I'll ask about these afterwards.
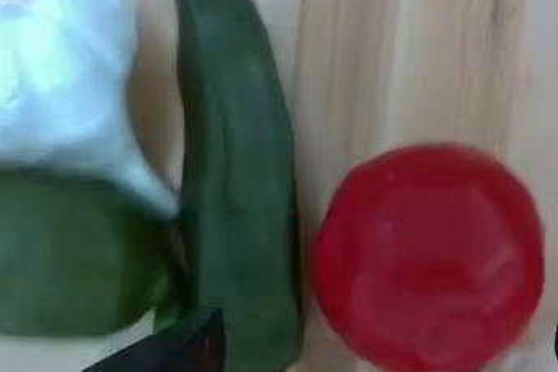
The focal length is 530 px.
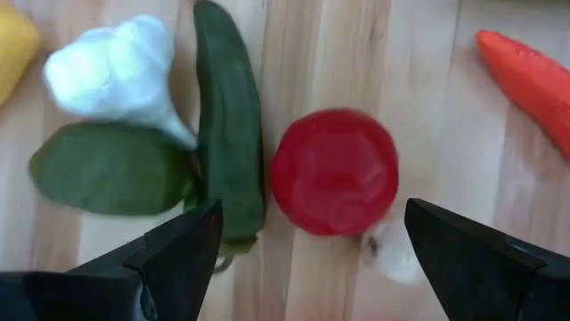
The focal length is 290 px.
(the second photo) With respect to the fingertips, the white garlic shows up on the left side of the frame.
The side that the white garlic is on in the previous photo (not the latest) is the left.
